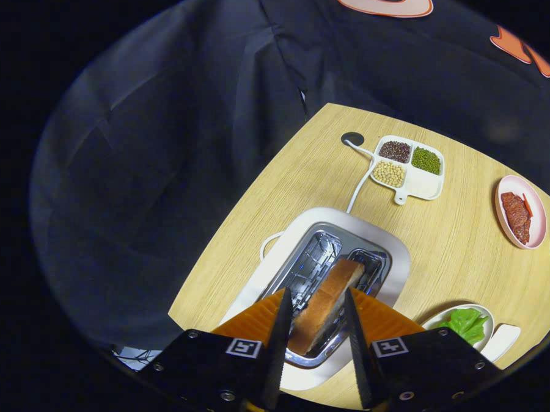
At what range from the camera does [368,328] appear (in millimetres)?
74

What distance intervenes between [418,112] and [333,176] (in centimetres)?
42.7

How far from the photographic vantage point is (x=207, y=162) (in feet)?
2.436

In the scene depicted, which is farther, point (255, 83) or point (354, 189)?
point (255, 83)

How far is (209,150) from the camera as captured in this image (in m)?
0.724

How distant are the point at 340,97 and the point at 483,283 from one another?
0.874 m

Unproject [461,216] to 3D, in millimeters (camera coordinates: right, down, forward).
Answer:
(353, 21, 261)

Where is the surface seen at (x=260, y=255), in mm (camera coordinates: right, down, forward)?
(-32, 108, 377)

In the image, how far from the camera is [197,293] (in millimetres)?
392

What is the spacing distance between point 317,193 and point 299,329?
32.4cm

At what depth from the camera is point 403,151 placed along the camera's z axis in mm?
361

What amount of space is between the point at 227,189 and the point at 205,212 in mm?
149

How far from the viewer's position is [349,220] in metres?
0.175

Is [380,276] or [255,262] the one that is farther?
[255,262]

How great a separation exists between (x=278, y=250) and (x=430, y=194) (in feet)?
1.032

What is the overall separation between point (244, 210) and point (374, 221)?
0.271 metres

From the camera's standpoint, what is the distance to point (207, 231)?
877 millimetres

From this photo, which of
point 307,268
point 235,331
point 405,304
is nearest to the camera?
point 235,331

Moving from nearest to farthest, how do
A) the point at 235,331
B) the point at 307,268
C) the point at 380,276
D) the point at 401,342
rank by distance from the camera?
the point at 401,342 < the point at 235,331 < the point at 380,276 < the point at 307,268

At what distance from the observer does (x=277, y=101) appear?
28.54 inches

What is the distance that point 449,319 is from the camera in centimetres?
17.6

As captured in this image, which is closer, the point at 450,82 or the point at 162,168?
the point at 450,82

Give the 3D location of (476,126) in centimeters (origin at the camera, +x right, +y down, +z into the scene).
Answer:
(54.3, -27.7, 30.0)
